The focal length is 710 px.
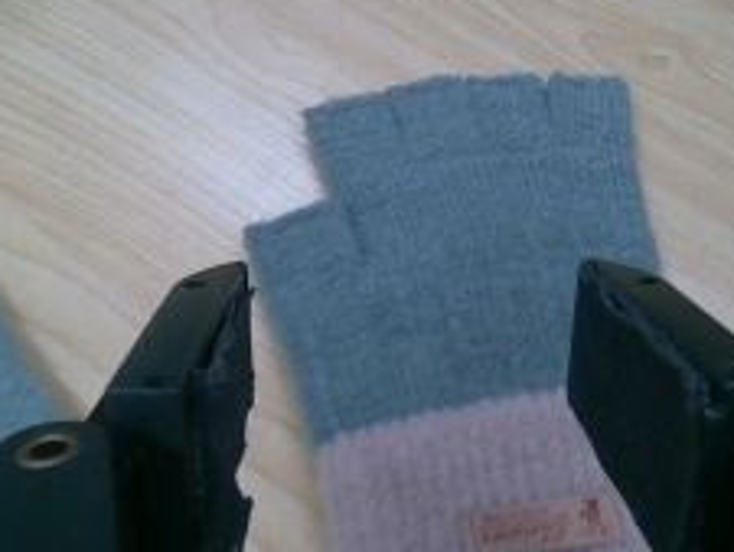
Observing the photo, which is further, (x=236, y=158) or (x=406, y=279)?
(x=236, y=158)

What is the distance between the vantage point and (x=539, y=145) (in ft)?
0.66

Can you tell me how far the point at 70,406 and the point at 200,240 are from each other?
56 mm

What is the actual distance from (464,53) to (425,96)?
0.03 metres

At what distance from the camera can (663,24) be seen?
0.23 metres

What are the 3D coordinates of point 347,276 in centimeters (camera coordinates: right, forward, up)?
(-0.5, 18.2, 0.0)

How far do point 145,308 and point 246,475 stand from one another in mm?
54

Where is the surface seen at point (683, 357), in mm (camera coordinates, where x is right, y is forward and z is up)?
(33, 75, -9)

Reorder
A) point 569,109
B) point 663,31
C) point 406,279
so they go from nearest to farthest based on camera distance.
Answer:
1. point 406,279
2. point 569,109
3. point 663,31

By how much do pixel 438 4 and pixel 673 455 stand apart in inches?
7.71

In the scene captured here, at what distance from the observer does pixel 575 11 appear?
23.4 cm

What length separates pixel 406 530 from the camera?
15.0 cm

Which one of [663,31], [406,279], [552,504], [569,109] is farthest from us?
[663,31]

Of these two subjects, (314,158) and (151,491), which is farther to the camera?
(314,158)

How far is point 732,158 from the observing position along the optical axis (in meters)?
0.21

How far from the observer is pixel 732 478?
0.07 metres

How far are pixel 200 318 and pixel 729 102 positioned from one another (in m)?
0.19

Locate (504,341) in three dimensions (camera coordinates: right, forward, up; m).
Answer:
(0.032, 0.169, -0.015)

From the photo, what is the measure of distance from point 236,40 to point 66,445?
19.2 cm

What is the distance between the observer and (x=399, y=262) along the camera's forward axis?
0.599ft

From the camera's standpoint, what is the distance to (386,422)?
0.532 ft

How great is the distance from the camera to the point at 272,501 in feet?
0.56

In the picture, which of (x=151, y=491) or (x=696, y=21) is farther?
(x=696, y=21)
